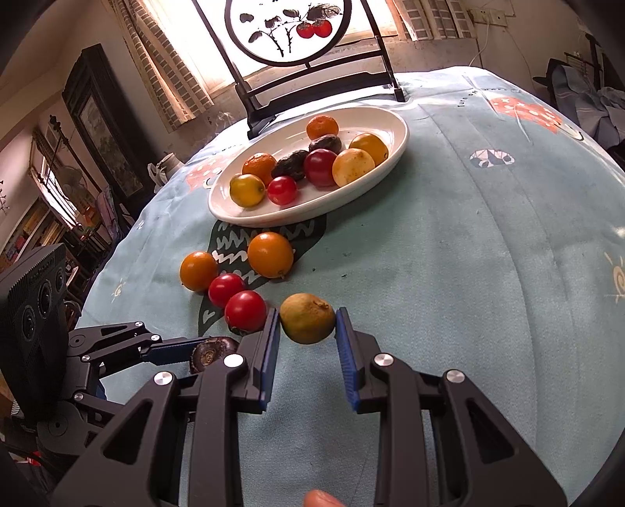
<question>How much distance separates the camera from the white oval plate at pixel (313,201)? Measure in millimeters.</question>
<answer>180</answer>
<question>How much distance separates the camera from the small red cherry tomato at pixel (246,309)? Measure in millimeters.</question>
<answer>154</answer>
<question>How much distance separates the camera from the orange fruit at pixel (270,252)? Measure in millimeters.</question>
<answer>176</answer>
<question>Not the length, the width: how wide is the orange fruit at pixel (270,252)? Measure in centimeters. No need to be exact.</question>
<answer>4</answer>
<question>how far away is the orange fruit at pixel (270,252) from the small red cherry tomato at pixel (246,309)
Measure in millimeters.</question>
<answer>46</answer>
